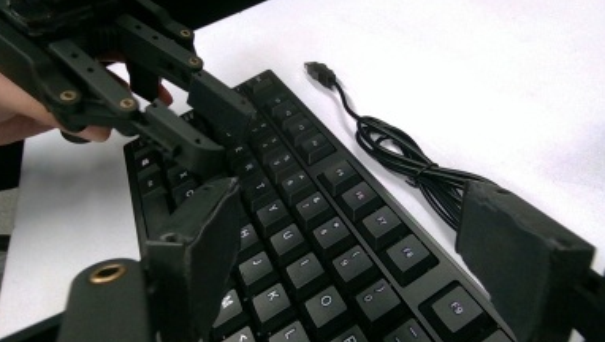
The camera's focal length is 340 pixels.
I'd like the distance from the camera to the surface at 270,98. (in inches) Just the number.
9.8
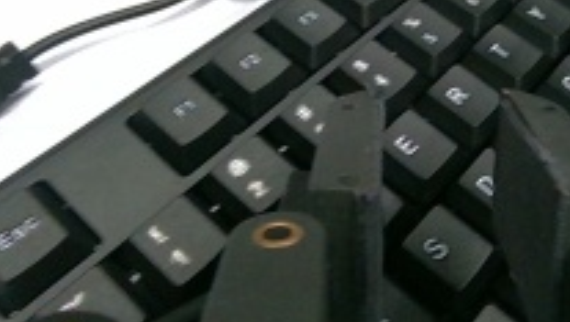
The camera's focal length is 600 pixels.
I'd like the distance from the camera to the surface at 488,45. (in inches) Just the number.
5.5
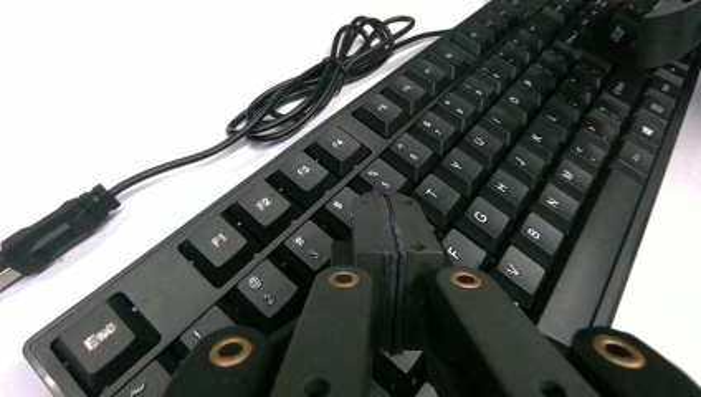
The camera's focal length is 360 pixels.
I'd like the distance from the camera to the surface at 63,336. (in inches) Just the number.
3.6
